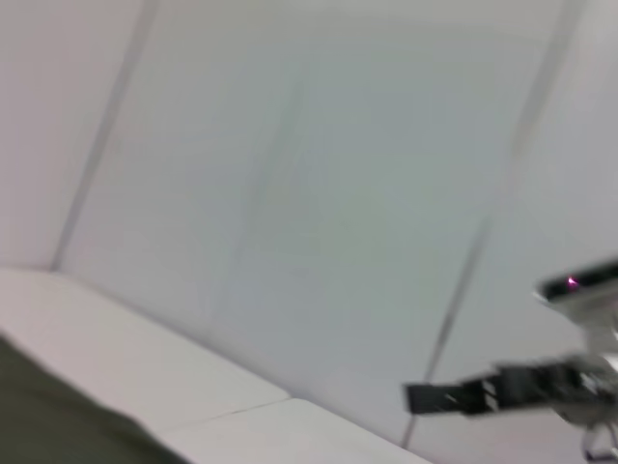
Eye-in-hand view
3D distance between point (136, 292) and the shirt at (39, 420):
0.551 m
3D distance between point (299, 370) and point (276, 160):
0.352 m
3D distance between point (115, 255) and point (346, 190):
0.487 m
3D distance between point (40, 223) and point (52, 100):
0.233 m
